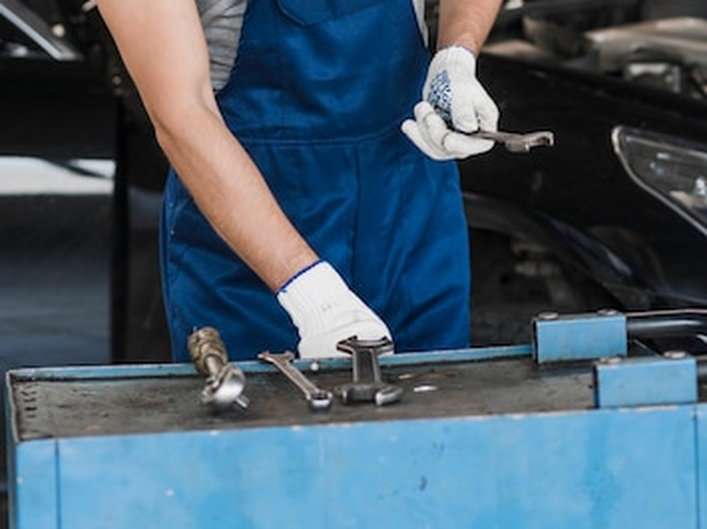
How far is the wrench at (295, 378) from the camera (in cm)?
276.8
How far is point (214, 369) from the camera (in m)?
2.736
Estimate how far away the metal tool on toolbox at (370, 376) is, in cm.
279.9
